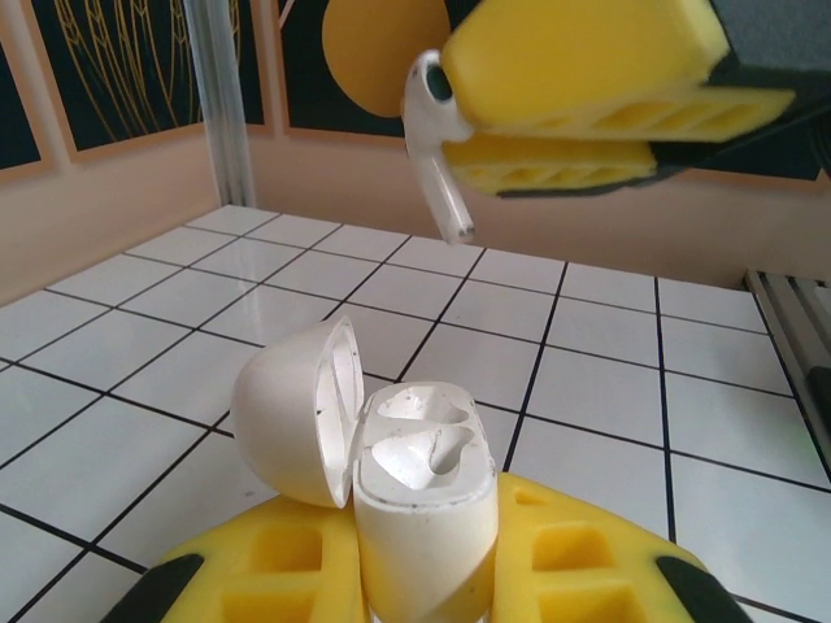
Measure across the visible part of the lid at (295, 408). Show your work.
True size ~ 2.4 cm
Endpoints: (283, 493), (307, 332)
Size in pixels = sqrt((307 - 283)**2 + (493 - 332)**2) = 163 px
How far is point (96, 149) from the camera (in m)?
0.599
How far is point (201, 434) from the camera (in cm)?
35.5
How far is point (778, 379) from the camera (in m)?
0.423
